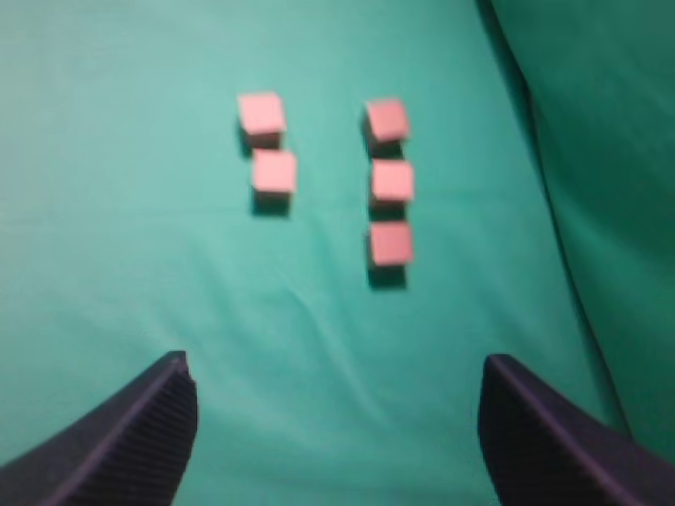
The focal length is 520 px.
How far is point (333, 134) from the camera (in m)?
0.448
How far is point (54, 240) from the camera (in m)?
0.390
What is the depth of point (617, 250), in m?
0.397
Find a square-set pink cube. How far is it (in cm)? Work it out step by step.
Location: (390, 236)
Edges: (390, 223), (392, 266)
Apparent size = sqrt((392 - 390)^2 + (266 - 223)^2) = 43 px
Actual size: about 3.4 cm
Distance from the camera = focal length * actual size / apparent size = 520 * 3.4 / 43 = 41.1 cm
